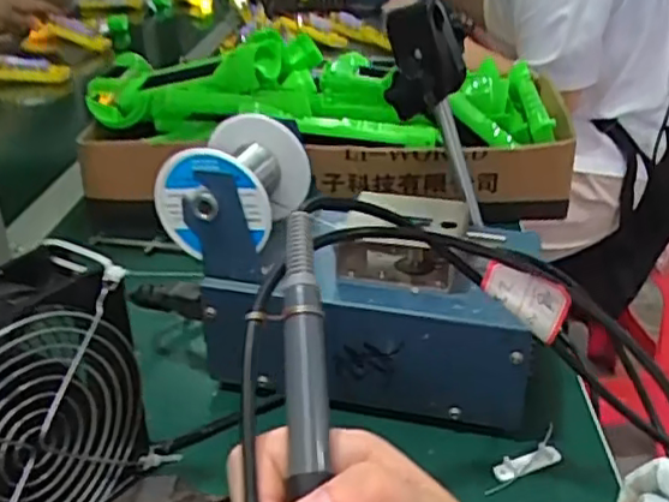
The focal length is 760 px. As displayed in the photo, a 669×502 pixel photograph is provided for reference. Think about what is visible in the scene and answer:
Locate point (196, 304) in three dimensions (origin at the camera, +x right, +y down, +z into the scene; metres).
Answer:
(-0.077, 0.030, 0.427)

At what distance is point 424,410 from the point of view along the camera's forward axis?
406 millimetres

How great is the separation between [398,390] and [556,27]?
825 millimetres

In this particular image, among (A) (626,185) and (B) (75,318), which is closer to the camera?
(B) (75,318)

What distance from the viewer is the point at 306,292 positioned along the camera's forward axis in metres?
0.260

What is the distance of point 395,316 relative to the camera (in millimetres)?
385

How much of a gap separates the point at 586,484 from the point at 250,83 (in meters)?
0.441

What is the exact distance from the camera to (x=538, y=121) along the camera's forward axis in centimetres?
64.5

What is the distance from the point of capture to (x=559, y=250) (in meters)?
1.166

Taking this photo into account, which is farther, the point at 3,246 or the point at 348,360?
the point at 3,246

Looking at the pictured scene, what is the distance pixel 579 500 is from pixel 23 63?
1109 mm

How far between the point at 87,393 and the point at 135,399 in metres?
0.030

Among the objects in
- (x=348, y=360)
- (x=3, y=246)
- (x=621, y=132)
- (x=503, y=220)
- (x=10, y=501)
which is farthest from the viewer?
(x=621, y=132)

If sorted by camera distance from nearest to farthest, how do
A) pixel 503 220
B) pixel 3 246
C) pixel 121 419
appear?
pixel 121 419
pixel 3 246
pixel 503 220

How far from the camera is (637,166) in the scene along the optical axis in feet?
3.762

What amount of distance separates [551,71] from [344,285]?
0.807 meters

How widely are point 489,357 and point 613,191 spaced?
85.6cm

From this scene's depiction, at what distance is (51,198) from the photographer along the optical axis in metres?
0.675

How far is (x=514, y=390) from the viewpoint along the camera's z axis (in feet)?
1.259

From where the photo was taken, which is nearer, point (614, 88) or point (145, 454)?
point (145, 454)

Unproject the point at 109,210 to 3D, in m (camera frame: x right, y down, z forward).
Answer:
(-0.188, -0.034, 0.640)

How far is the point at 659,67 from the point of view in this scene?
43.80 inches

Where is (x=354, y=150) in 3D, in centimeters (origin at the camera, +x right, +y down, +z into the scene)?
(1.7, -8.1, 61.3)
